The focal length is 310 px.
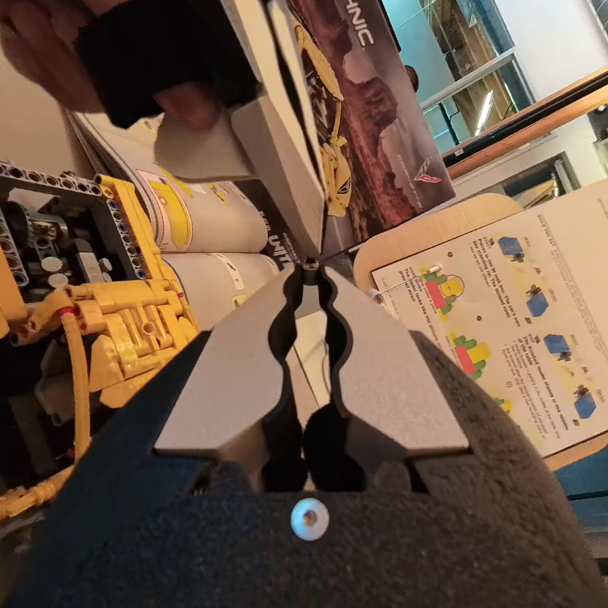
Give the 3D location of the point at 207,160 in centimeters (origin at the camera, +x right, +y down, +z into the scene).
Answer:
(-3.7, -5.6, 12.3)

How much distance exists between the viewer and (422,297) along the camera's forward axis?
0.38 metres

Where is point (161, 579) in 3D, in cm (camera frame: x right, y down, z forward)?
(-1.9, 3.8, 4.5)

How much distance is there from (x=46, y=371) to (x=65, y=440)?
0.04 m

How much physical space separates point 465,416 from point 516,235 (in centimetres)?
41.3

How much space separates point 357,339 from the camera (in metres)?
0.09

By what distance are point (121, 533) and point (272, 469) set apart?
0.788 feet

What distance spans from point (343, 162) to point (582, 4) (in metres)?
4.31

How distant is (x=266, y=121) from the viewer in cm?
10.4

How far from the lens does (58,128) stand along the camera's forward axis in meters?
0.24

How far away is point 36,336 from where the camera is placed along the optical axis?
14.3 cm

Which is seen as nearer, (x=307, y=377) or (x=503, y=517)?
(x=503, y=517)

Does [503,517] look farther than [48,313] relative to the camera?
No

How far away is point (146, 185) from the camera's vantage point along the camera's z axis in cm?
25.2

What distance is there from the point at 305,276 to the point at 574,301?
0.42 meters

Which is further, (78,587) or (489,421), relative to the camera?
(489,421)

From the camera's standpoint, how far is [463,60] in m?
3.62

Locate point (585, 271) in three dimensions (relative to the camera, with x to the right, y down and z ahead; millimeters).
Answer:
(358, -42, 385)

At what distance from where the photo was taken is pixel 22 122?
223 millimetres

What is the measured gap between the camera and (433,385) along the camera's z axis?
76mm

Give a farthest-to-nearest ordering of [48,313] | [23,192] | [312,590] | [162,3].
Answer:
[23,192] → [48,313] → [162,3] → [312,590]

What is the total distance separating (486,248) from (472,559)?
0.42 m

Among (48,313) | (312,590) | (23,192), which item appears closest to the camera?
(312,590)
